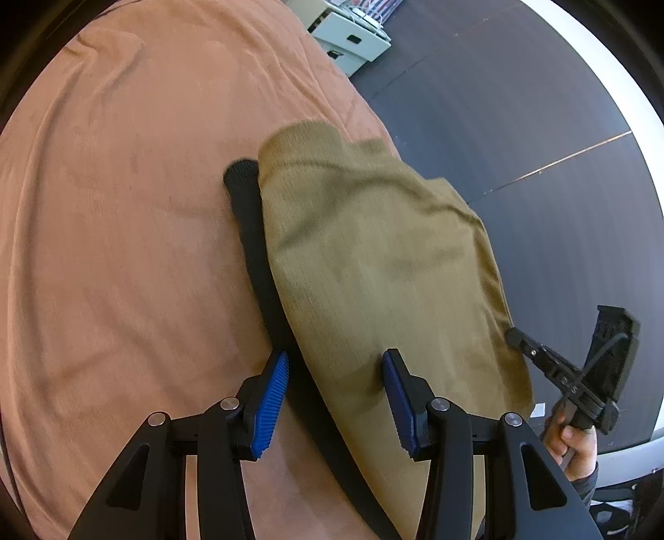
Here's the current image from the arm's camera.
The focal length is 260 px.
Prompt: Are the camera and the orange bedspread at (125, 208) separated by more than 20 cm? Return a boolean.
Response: False

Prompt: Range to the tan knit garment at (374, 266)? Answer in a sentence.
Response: The estimated depth of the tan knit garment at (374, 266) from the camera is 15.1 cm.

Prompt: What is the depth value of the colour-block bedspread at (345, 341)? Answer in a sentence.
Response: I can't find the colour-block bedspread in this picture.

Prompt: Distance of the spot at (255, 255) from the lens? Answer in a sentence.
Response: The spot at (255, 255) is at a depth of 14.5 cm.

